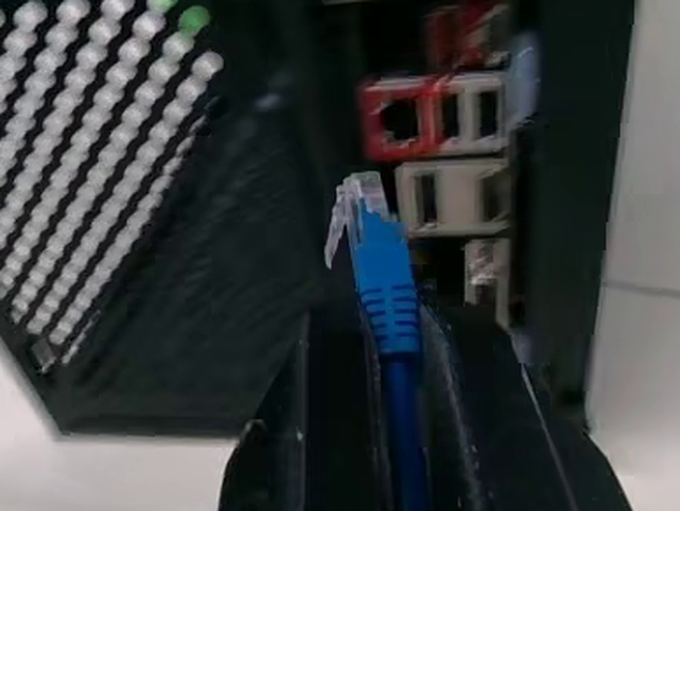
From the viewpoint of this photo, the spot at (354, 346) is seven centimetres away.
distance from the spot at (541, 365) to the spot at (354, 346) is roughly fourteen centimetres
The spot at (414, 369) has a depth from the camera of eight centimetres.
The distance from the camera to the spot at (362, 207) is eleven centimetres.
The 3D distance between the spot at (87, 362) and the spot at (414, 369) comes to seventeen centimetres.
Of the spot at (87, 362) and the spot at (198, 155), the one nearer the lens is the spot at (198, 155).
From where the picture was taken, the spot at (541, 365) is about twenty-one centimetres away.
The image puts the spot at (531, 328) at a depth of twenty centimetres.
